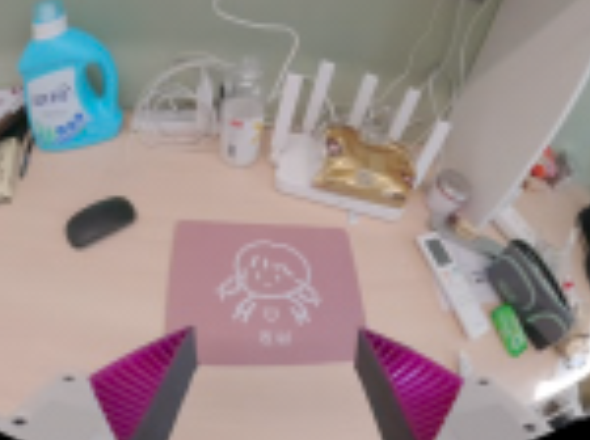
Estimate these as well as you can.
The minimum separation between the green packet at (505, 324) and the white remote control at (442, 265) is 28 mm.
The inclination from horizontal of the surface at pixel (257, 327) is 0 degrees.
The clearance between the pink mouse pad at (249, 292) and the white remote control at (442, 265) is 116 mm.
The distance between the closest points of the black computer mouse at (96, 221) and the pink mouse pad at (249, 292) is 62 mm.
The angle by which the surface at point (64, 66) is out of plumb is 1 degree.
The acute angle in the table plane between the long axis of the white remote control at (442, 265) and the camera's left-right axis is 70 degrees.
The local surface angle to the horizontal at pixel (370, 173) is 50 degrees.
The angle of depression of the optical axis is 50 degrees.
